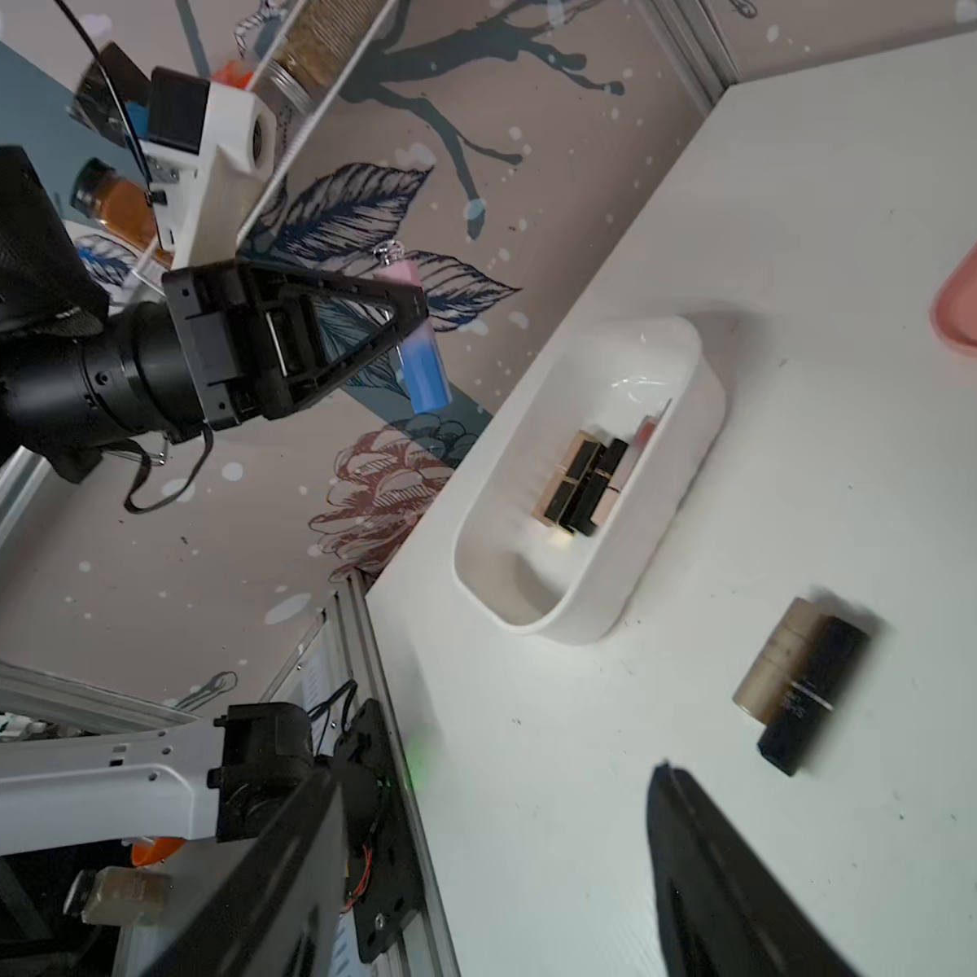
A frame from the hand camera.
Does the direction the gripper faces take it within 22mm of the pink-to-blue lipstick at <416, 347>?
No.
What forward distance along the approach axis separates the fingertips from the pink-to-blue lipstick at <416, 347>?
8.5in more.
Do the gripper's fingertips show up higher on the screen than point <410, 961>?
Yes.
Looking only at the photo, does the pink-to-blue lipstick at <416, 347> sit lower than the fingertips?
No.
